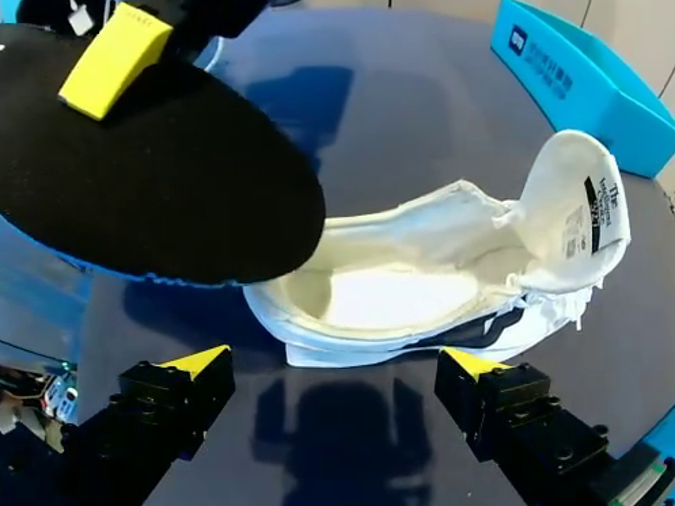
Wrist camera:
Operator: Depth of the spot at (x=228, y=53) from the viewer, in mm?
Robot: 449
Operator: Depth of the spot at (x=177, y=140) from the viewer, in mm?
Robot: 74
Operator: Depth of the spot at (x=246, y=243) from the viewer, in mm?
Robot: 85
